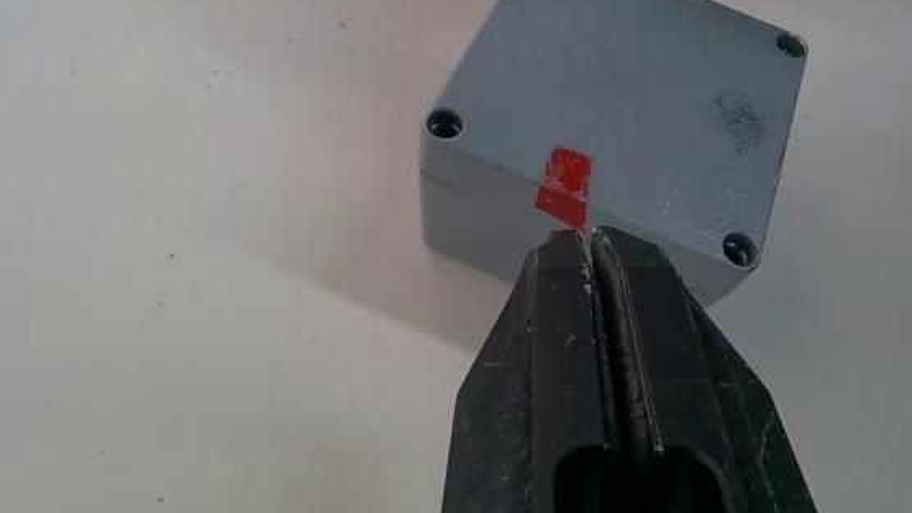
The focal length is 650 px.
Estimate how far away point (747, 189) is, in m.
0.14
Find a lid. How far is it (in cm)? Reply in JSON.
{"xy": [624, 112], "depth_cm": 14.7}
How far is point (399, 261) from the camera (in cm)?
18.0
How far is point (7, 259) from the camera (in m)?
0.17
